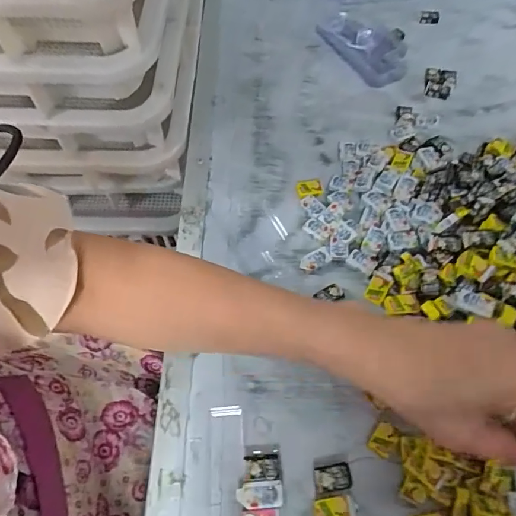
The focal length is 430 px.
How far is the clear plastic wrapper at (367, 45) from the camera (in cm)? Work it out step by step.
Endpoints: (339, 12), (402, 77)
Real size ≈ 11.7 cm
Size in the image = √((402 - 339)² + (77 - 12)²) = 91 px
Distance from the camera = focal length × real size / size in the image = 430 × 11.7 / 91 = 55.3 cm
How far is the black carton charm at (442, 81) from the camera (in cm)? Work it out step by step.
Endpoints: (424, 83), (456, 83)
Real size ≈ 3.9 cm
Size in the image = 456 - 424 = 32 px
Distance from the camera = focal length × real size / size in the image = 430 × 3.9 / 32 = 52.4 cm
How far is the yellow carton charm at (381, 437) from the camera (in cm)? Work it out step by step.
Endpoints: (391, 424), (376, 454)
Real size ≈ 2.6 cm
Size in the image = √((391 - 376)² + (454 - 424)²) = 34 px
Distance from the camera = focal length × real size / size in the image = 430 × 2.6 / 34 = 32.9 cm
